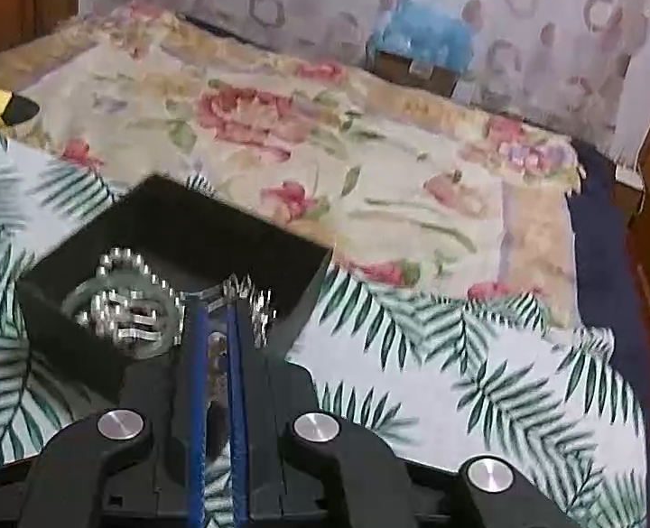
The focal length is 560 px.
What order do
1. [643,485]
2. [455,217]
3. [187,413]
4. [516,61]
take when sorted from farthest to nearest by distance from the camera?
[516,61] > [455,217] > [643,485] > [187,413]

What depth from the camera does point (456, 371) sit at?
1.163 feet

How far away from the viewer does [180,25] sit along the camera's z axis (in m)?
1.394

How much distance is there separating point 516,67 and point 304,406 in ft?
6.830

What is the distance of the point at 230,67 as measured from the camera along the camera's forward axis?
131.6 cm

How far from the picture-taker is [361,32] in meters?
1.992

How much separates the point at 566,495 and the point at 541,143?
3.972 ft

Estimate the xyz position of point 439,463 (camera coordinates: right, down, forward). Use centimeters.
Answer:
(6.8, 11.4, 30.0)

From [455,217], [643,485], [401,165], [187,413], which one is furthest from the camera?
[401,165]

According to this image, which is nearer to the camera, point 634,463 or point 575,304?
point 634,463

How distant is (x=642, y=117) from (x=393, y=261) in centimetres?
162.8

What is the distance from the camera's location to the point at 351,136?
3.870 ft

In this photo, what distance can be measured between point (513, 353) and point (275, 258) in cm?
18.2

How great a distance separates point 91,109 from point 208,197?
32.73 inches

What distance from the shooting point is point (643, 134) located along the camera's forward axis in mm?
1929

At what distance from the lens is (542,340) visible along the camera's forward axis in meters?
0.390

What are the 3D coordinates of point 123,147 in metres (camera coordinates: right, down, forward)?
(-0.359, -0.205, 0.933)

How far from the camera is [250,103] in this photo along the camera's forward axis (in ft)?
3.941

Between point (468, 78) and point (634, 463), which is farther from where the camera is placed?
point (468, 78)

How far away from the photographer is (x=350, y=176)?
105.8 centimetres

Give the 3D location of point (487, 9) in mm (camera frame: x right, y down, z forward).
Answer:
(629, -893, 1831)

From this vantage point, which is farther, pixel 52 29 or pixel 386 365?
pixel 52 29

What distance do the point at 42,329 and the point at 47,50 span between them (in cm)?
109.8
